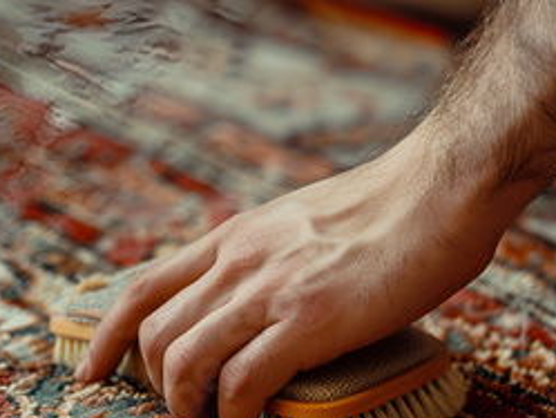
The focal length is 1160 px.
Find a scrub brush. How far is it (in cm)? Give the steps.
Location: (313, 399)
Endpoints: (50, 327), (452, 416)
Apparent size = √((452 - 50)² + (416 - 327)²) = 412 px
Physical size ≈ 15.0 cm
Depth = focal length × physical size / apparent size = 1160 × 15.0 / 412 = 42.2 cm
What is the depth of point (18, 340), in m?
0.507
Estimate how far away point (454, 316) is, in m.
0.543
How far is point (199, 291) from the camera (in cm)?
43.2
